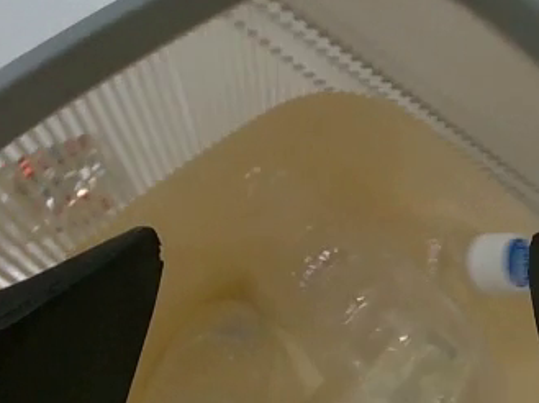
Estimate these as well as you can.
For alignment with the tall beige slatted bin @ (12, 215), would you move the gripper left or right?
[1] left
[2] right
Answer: 1
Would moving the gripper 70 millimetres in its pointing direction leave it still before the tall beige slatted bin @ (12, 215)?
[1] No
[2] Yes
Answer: 2
